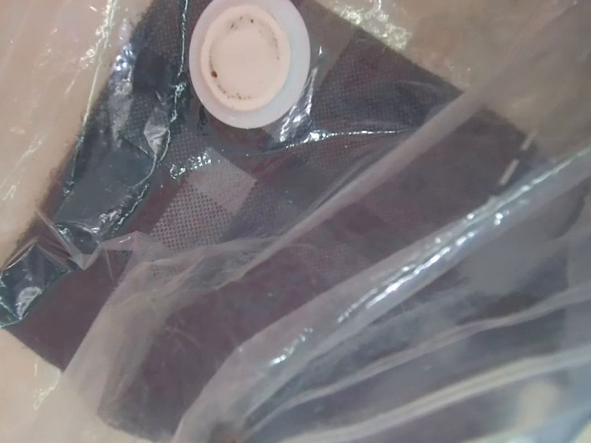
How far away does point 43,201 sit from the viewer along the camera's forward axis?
7.10 inches

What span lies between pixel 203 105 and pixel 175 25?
0.041 m

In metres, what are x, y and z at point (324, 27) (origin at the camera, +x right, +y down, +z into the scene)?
(0.014, -0.100, 0.213)

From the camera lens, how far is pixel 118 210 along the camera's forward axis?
0.190 meters

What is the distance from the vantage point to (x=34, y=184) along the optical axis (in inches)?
7.03

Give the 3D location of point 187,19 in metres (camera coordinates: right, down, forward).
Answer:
(-0.058, -0.100, 0.192)

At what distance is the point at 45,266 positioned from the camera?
0.183 metres

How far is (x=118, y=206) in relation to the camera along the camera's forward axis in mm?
190

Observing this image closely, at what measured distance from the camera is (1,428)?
0.183m

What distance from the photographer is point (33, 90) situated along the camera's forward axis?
0.175m

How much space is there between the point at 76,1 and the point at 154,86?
5.5 centimetres

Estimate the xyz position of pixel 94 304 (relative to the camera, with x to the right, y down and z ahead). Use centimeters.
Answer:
(-11.2, 4.3, 19.1)

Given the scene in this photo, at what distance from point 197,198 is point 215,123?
3.9 centimetres

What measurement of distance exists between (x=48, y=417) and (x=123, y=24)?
20.7 cm

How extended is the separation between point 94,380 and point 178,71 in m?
0.166

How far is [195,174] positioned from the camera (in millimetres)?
198

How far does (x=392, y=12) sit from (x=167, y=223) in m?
0.169

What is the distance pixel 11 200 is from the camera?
176 millimetres
